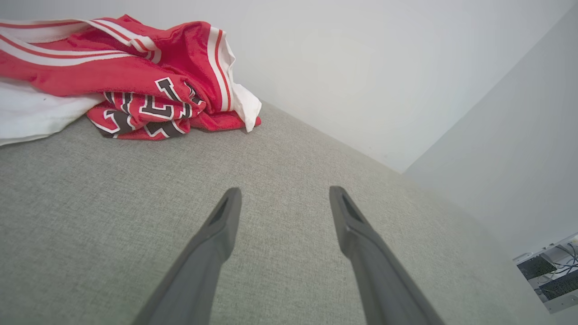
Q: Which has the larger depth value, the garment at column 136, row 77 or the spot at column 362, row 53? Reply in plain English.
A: I'd go with the spot at column 362, row 53.
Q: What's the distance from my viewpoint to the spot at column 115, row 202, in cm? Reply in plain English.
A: It's 17.0 cm away.
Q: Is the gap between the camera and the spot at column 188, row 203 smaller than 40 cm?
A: Yes.
